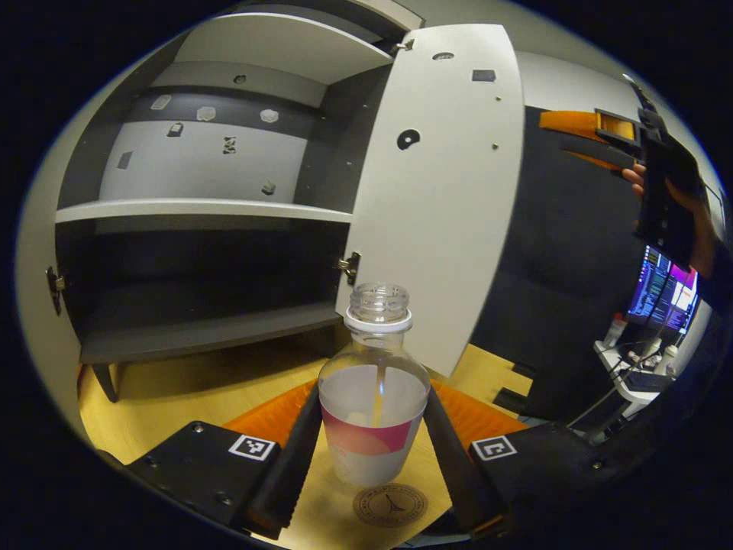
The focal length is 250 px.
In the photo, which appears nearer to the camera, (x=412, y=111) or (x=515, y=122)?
(x=515, y=122)

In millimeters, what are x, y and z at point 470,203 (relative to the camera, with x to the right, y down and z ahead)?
(115, -91, 245)

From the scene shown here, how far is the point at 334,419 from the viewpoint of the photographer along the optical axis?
0.100 metres

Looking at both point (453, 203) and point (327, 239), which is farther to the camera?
point (327, 239)

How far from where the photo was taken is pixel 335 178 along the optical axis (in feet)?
1.446

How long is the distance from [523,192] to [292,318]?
37.67 inches

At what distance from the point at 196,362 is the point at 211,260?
235 millimetres

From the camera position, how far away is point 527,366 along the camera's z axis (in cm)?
47.1

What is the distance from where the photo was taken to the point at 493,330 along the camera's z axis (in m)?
0.929

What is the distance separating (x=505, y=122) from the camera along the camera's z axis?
19.7cm

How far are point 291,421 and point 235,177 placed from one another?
1.814ft

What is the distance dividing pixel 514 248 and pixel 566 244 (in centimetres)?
22.9

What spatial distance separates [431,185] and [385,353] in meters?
0.250

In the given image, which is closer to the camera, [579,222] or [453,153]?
[453,153]

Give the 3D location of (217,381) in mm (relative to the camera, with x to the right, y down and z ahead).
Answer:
(-247, 197, 313)

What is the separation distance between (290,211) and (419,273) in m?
0.183

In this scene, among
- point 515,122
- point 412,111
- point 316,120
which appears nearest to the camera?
point 515,122

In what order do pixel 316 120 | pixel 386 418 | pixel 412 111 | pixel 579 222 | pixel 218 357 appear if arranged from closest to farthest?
pixel 386 418 → pixel 412 111 → pixel 218 357 → pixel 316 120 → pixel 579 222

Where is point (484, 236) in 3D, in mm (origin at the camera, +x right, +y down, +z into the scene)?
(126, -47, 237)

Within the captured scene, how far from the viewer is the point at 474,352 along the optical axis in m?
0.540

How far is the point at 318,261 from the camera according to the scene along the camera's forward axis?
46.6 cm

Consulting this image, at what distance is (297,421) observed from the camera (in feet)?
0.297

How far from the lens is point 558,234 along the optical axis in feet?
2.343
